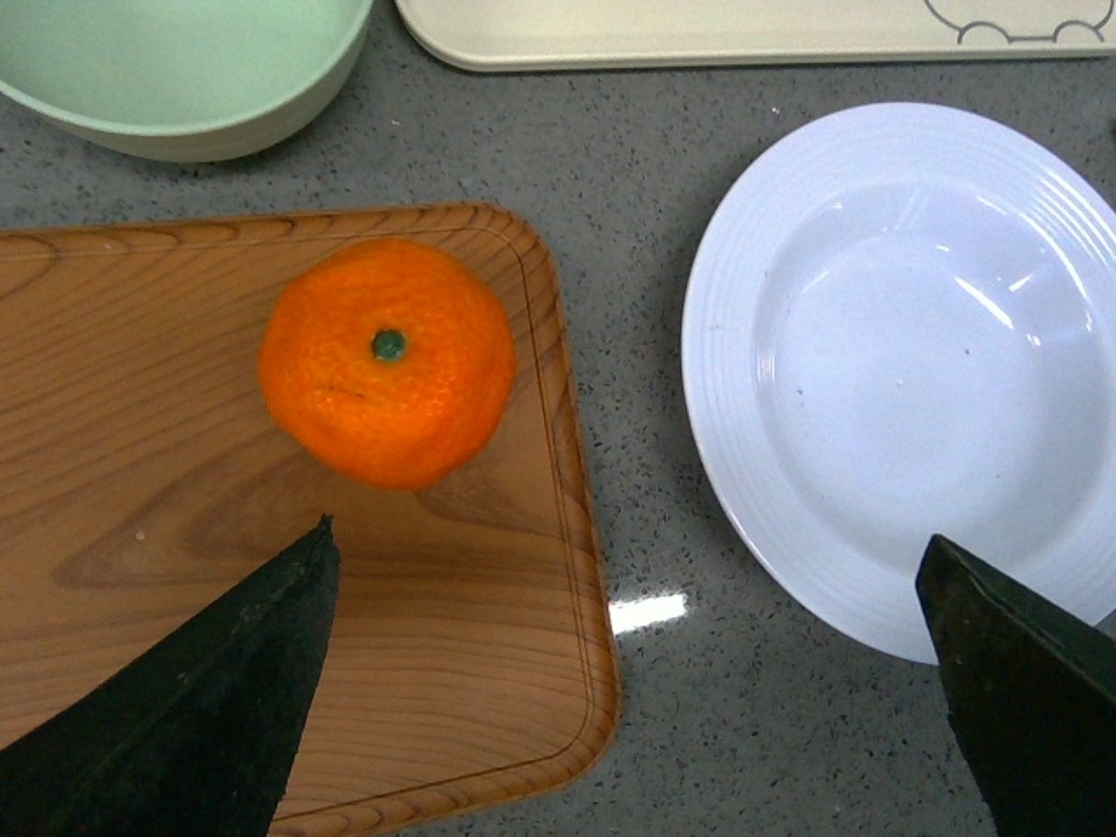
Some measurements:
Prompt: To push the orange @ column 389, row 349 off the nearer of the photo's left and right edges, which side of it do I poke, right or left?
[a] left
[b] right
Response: [b] right

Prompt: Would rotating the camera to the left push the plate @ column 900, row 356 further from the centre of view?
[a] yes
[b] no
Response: [a] yes

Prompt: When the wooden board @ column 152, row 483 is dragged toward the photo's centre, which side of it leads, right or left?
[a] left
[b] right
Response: [b] right

